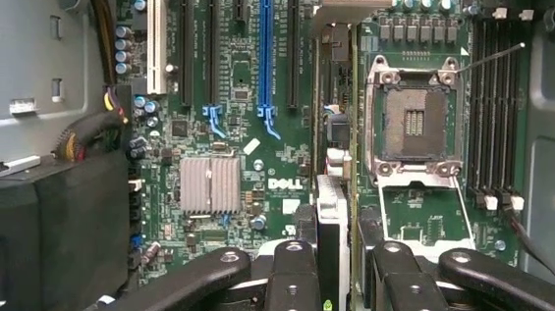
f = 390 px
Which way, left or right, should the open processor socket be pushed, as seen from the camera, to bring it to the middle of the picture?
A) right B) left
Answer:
B
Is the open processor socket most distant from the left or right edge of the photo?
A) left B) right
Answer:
A
